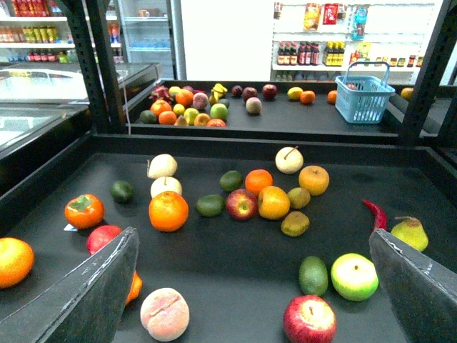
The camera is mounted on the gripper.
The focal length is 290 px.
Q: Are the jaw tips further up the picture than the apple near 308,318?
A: Yes.
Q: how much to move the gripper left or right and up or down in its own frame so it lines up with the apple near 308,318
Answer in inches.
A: Move 4.6 inches to the right and 13.6 inches down.
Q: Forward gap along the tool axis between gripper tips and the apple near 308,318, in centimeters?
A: The apple near 308,318: 19.5 centimeters.
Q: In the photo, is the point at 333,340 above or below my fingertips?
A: In the photo, the point at 333,340 is below the fingertips.
